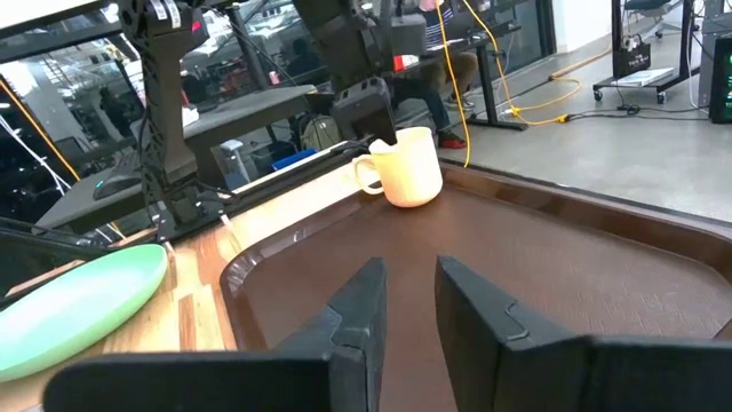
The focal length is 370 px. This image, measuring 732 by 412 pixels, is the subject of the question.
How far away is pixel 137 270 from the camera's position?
1.864 ft

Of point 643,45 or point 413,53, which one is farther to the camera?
point 643,45

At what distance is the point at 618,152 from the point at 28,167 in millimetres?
4135

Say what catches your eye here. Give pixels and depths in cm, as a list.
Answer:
- mug (403,169): 48.5 cm

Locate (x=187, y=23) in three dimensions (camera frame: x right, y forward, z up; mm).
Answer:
(-250, 493, 246)

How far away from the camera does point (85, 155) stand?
312.3 cm

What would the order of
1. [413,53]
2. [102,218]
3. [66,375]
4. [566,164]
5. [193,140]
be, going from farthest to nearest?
[566,164] > [193,140] > [102,218] > [413,53] > [66,375]

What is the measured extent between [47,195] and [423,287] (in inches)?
140.96

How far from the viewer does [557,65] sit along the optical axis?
174.24 inches

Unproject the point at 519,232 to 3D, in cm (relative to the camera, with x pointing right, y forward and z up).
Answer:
(15.5, 39.2, -2.7)

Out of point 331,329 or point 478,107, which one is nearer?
point 331,329

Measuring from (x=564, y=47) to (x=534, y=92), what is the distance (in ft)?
4.84

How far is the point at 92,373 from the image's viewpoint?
0.113ft

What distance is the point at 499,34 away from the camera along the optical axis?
2.87m

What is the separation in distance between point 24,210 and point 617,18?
16.019 ft

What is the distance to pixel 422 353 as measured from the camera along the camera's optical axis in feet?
0.96

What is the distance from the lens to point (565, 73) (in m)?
4.07

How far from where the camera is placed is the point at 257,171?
11.180 ft
